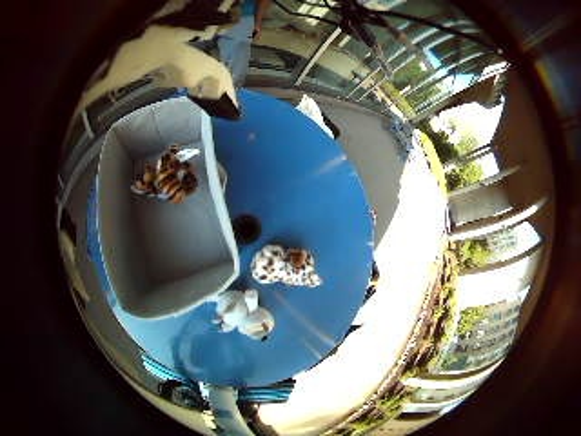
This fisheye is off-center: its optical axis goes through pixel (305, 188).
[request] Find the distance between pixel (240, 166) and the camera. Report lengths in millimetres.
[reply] It's roughly 350 millimetres from the lens.
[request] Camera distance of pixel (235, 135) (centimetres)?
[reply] Pixel (235, 135) sits about 36.1 centimetres away.
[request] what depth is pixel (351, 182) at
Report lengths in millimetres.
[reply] Approximately 578 millimetres.
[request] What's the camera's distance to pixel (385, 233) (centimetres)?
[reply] Pixel (385, 233) sits about 208.4 centimetres away.
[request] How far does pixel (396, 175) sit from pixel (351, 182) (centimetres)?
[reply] It's about 329.9 centimetres.
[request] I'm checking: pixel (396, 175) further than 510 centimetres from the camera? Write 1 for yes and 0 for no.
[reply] 0
